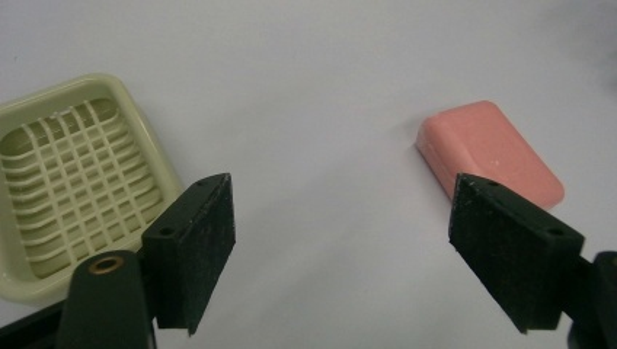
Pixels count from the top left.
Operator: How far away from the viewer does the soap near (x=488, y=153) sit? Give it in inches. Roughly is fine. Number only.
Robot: 7
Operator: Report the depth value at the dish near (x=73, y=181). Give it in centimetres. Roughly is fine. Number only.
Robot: 18
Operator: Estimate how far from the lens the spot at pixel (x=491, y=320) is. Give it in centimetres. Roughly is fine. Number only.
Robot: 16
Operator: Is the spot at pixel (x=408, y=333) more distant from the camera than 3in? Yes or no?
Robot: yes
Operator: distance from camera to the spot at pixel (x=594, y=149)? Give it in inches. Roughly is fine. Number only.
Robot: 9
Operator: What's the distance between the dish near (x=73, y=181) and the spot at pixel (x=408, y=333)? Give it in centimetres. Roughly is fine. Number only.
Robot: 20
